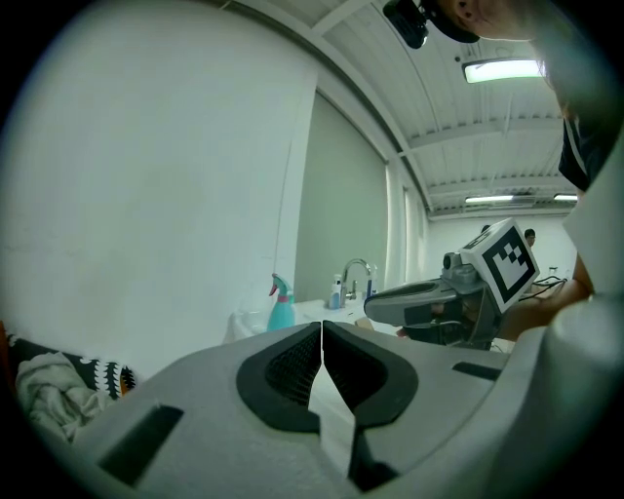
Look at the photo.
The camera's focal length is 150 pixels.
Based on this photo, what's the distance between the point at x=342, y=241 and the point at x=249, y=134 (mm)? 923 millimetres
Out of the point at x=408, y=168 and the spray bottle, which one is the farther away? the point at x=408, y=168
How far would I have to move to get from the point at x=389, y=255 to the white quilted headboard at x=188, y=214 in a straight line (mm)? not in view
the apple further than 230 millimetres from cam not visible
